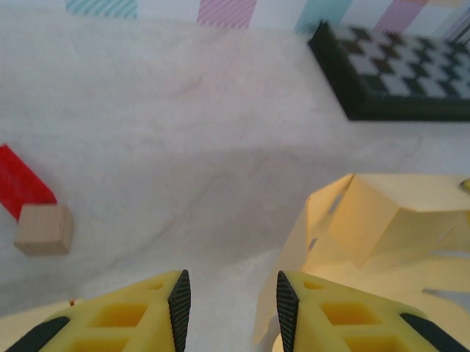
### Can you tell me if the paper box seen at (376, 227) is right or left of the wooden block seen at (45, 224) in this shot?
Right.

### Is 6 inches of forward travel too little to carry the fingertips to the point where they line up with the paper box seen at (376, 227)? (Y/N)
N.

